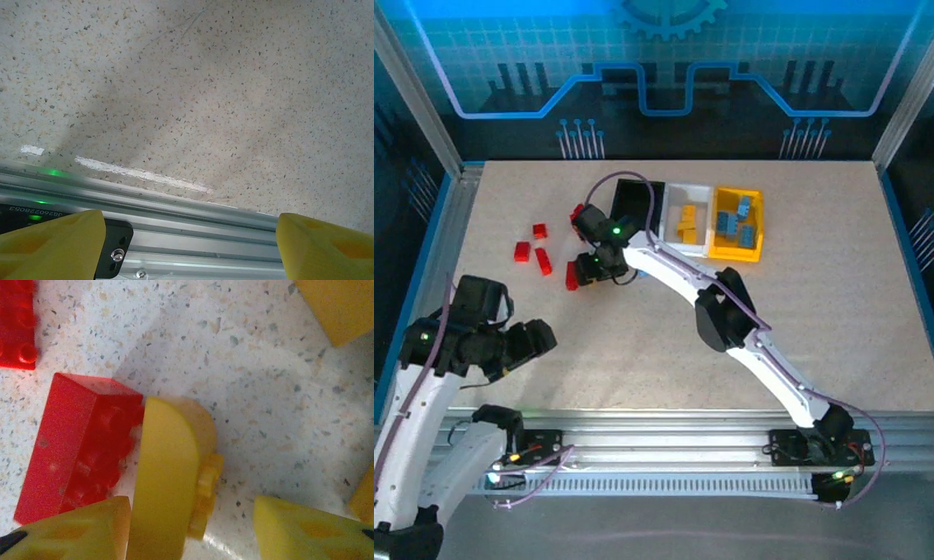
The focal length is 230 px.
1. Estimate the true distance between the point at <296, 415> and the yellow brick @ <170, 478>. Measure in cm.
About 5.3 cm, straight-line.
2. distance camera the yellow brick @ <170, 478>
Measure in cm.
Around 6.8 cm.
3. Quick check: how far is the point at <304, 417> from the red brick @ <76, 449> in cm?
~8.3 cm
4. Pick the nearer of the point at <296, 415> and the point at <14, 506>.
Looks like the point at <296, 415>.
